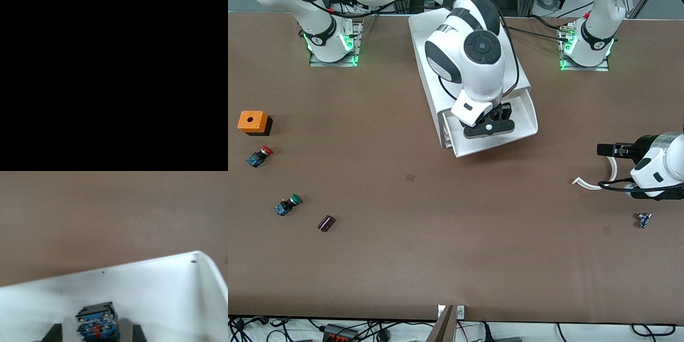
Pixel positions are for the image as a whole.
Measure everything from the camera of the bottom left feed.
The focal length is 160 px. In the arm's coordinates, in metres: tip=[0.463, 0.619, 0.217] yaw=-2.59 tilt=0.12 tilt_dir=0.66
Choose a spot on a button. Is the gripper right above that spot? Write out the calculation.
Button: pixel (97, 327)
Going straight down, the gripper lands at: (98, 330)
Error right in the picture ~ -0.001 m
Error up in the picture ~ 0.004 m
Picture right, in the arm's axes = (cos(yaw), sin(yaw)) = (cos(-2.59), sin(-2.59)) = (-0.852, -0.524)
Picture up, in the arm's axes = (-sin(yaw), cos(yaw)) = (0.524, -0.852)
Move = error right * picture right + error up * picture up = -0.001 * (-0.852, -0.524) + 0.004 * (0.524, -0.852) = (0.003, -0.003) m
Goal = tip + move = (0.463, 0.619) + (0.003, -0.003) = (0.466, 0.616) m
Distance to move = sqrt(0.003**2 + (-0.003)**2) = 0.004 m
Lined up (within 0.02 m)? 0.004 < 0.02, so yes
